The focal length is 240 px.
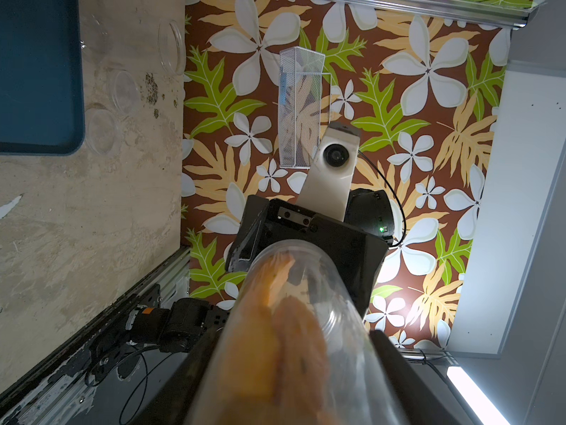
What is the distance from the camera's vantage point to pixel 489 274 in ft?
2.670

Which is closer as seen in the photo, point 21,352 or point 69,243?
point 21,352

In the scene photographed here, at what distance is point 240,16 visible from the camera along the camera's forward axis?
0.675 metres

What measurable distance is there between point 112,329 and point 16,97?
0.352 m

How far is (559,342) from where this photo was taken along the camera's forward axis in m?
1.358

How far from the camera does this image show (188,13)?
67.6 cm

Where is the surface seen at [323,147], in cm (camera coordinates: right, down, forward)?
(3.6, -5.4, 20.6)

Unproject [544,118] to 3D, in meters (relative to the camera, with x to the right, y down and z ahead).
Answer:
(0.840, -0.283, 0.715)

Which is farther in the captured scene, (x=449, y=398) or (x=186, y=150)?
(x=186, y=150)

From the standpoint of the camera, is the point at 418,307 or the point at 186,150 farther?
the point at 418,307

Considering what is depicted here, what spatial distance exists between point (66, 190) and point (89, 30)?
20.8cm

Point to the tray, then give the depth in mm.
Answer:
[30, 74], 264 mm

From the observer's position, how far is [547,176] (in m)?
0.753

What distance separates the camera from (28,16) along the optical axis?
256 millimetres

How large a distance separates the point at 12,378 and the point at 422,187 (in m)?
0.913

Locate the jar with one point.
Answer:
(305, 331)

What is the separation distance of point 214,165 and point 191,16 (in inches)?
15.30

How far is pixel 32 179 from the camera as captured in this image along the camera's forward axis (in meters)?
0.282

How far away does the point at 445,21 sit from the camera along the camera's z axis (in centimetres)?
66.7
